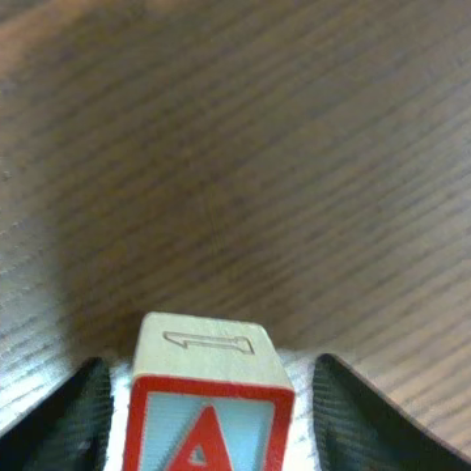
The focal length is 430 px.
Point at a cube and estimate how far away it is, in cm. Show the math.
Position in the image: (212, 398)
Endpoints: (130, 390), (290, 406)
Apparent size = √((290 - 130)² + (406 - 390)²) = 161 px
True size ≈ 2.8 cm
Depth = focal length · true size / apparent size = 430 · 2.8 / 161 = 7.5 cm
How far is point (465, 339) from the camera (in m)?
0.108
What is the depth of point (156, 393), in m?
0.073
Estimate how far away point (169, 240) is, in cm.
9.9
